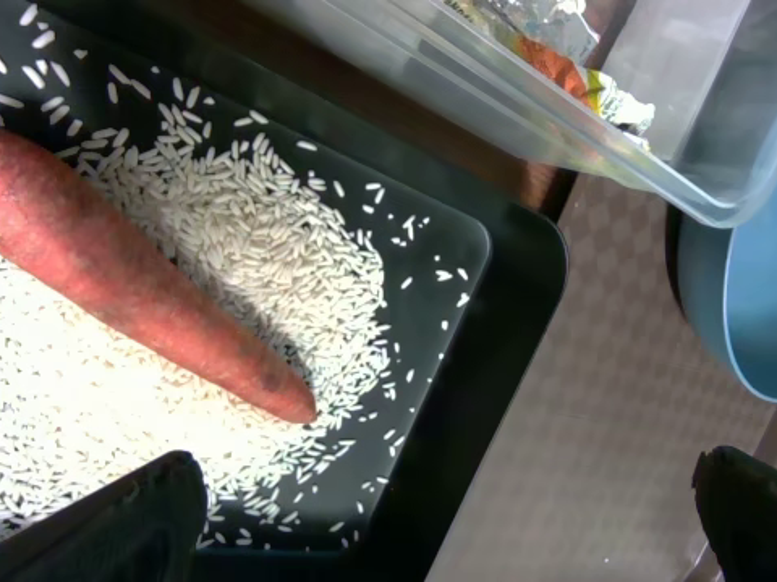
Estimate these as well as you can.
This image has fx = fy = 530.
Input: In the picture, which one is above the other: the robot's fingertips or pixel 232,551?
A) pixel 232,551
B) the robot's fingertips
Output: B)
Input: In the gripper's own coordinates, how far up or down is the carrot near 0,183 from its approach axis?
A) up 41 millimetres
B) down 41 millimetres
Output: A)
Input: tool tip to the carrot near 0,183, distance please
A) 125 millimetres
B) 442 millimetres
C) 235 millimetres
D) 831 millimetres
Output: A)
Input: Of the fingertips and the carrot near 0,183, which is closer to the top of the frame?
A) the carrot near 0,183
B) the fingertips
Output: A)
